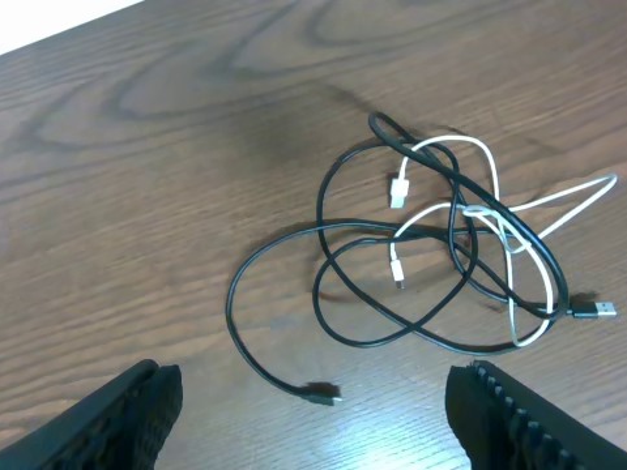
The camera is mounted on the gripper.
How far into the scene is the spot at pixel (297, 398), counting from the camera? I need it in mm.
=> 349
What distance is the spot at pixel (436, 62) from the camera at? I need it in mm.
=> 400
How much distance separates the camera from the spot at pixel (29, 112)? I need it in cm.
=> 40.8
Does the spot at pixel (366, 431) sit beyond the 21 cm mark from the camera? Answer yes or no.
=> Yes.
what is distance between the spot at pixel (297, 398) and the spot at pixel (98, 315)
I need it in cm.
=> 18.6
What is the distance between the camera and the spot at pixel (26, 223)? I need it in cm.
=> 38.7
